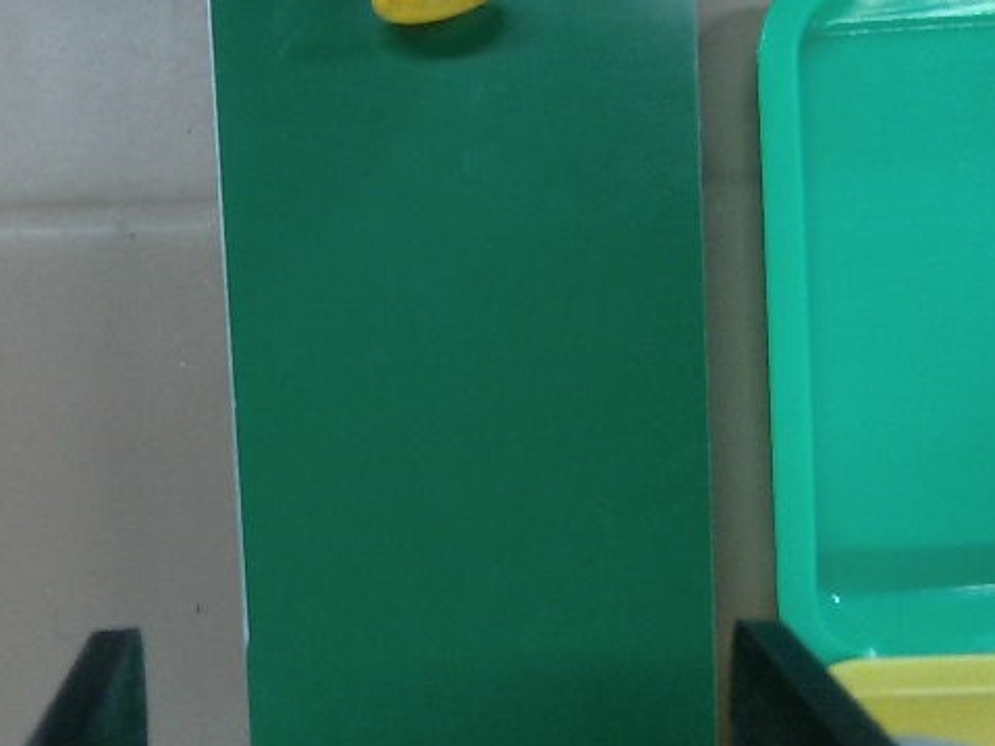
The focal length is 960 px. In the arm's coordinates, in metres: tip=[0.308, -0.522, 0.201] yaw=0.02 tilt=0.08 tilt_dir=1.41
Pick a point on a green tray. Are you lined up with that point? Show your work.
Green tray: at (890, 50)
Spot straight below the gripper: (396, 480)
Gap right in the picture ≈ 0.189 m
Gap up in the picture ≈ 0.146 m
Picture right, in the arm's axes = (cos(yaw), sin(yaw)) = (cos(0.02), sin(0.02)) = (1.000, 0.020)
Picture up, in the arm's axes = (-sin(yaw), cos(yaw)) = (-0.020, 1.000)
Move = gap right * picture right + gap up * picture up = 0.189 * (1.000, 0.020) + 0.146 * (-0.020, 1.000) = (0.186, 0.150) m
Goal = tip + move = (0.308, -0.522) + (0.186, 0.150) = (0.494, -0.372) m
Length of the move = sqrt(0.186^2 + 0.150^2) = 0.239 m
Lined up (within 0.02 m)? 0.239 >= 0.02, so no
